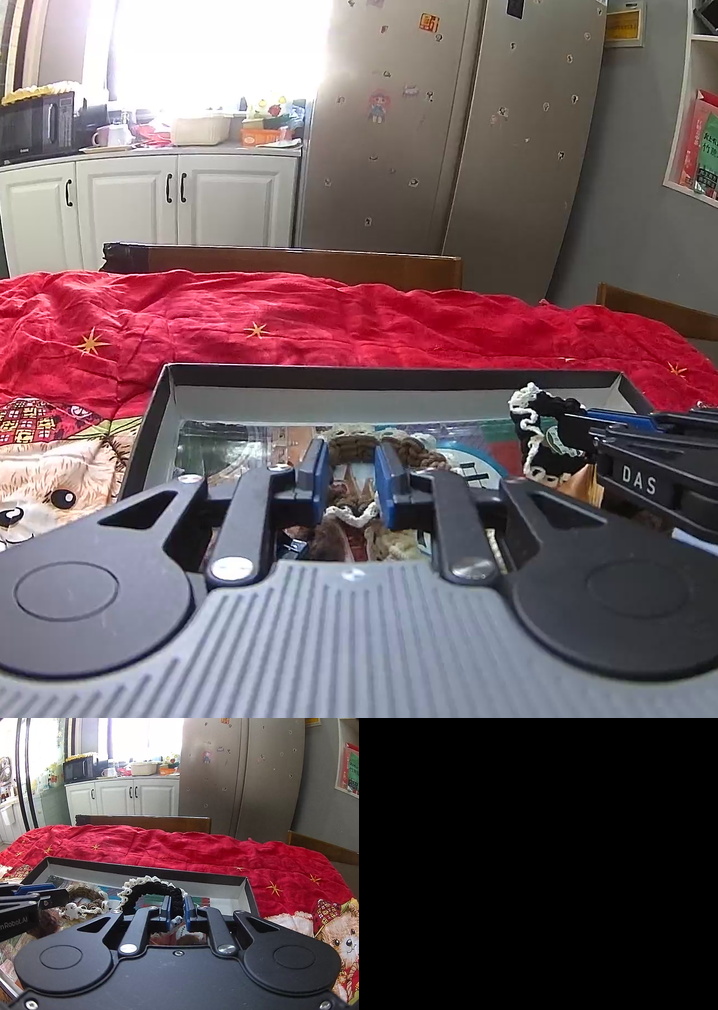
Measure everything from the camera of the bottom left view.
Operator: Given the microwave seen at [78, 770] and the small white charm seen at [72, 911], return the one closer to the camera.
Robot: The small white charm.
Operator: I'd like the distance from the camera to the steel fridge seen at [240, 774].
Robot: Approximately 98.6 cm.
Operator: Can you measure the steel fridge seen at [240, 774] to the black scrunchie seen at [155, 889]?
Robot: Approximately 112.6 cm.
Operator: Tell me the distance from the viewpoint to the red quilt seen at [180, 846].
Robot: Approximately 33.7 cm.
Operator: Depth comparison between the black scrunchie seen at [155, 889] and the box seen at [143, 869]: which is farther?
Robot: The box.
